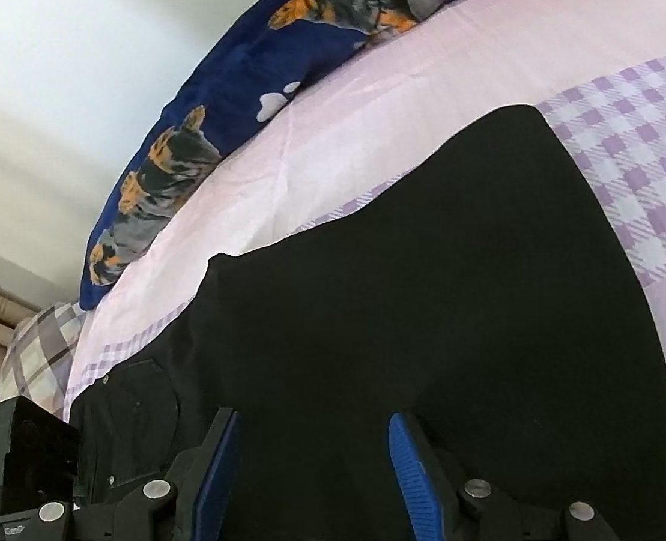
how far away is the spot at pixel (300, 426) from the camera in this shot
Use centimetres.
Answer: 17.7 cm
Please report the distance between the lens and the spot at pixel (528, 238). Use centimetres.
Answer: 13.9 cm
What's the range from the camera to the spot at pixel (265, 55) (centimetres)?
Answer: 37.4 cm
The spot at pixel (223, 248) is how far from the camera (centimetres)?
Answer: 38.4 cm
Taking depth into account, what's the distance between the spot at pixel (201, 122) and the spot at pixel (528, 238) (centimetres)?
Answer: 42.3 cm
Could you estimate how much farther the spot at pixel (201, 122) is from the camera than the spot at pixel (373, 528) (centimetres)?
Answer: 30.8 cm
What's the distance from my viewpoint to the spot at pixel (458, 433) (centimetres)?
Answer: 12.6 cm
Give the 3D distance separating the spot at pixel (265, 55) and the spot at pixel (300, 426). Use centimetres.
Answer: 38.9 cm
